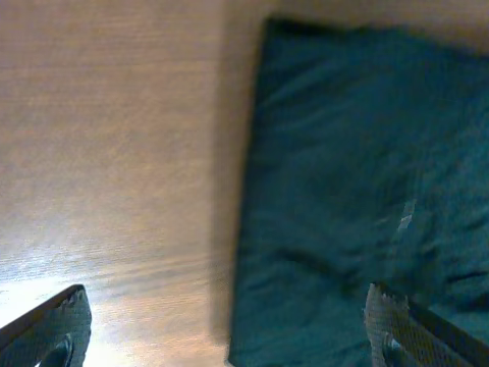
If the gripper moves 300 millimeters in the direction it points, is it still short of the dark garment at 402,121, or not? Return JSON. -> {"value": false}
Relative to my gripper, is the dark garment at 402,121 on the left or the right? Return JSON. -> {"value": "right"}
